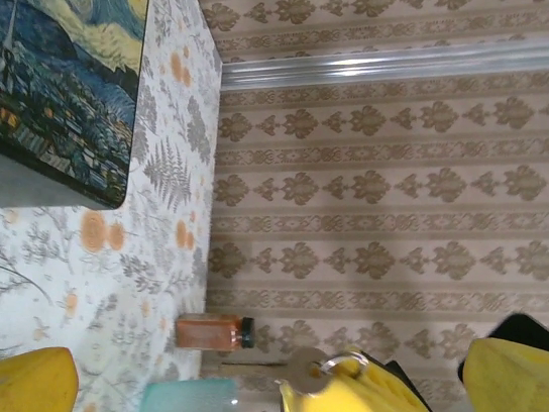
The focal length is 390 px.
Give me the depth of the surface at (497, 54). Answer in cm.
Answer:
78 cm.
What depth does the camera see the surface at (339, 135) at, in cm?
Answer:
80 cm.
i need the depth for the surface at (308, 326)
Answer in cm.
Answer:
69 cm.
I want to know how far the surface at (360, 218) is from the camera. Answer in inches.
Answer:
29 in.
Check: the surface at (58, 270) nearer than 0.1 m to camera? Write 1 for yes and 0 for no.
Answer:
0
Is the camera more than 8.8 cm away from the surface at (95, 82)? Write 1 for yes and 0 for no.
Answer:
1
